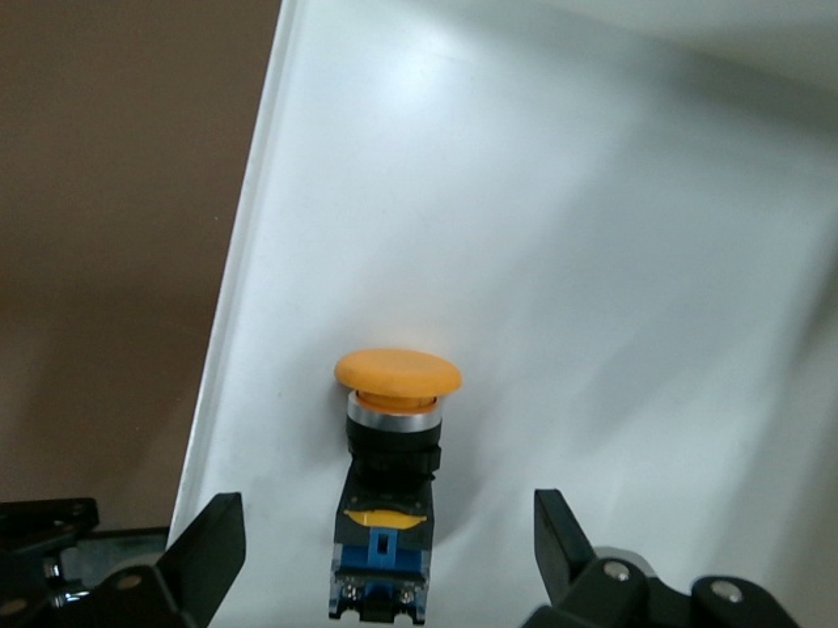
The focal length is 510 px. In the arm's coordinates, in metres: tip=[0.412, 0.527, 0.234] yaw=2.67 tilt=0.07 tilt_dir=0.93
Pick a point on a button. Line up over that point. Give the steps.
Button: at (392, 446)
Spot straight below the gripper: (388, 500)
Error right in the image: about 0.001 m
Error up in the image: about 0.015 m
Image right, in the arm's axes = (cos(yaw), sin(yaw)) = (cos(2.67), sin(2.67)) = (-0.891, 0.454)
Image up, in the arm's axes = (-sin(yaw), cos(yaw)) = (-0.454, -0.891)
Move = error right * image right + error up * image up = 0.001 * (-0.891, 0.454) + 0.015 * (-0.454, -0.891) = (-0.008, -0.013) m
Goal = tip + move = (0.412, 0.527) + (-0.008, -0.013) = (0.404, 0.514) m
Distance to move = sqrt((-0.008)^2 + (-0.013)^2) = 0.015 m
Lined up to begin with (within 0.02 m)? 0.015 < 0.02, so yes
